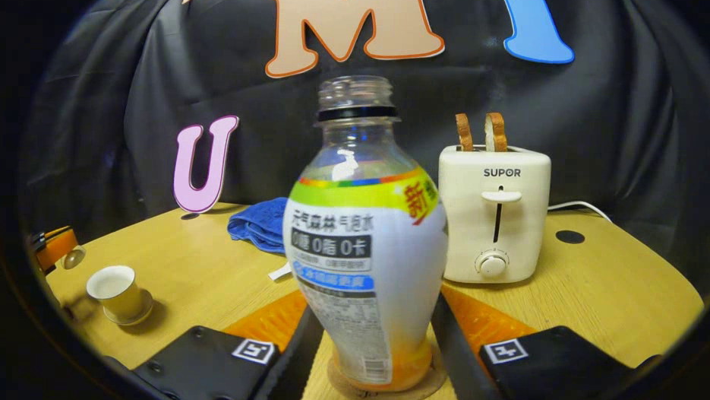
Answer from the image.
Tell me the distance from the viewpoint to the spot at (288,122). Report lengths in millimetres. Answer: 548 millimetres
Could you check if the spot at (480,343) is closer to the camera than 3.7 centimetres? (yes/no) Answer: no
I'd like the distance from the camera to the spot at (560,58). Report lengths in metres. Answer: 0.290 metres
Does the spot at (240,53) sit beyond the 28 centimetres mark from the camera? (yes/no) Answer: yes
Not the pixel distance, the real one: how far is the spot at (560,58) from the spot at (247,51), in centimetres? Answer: 76.1 centimetres
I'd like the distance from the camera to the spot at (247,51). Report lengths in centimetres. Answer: 48.8 centimetres
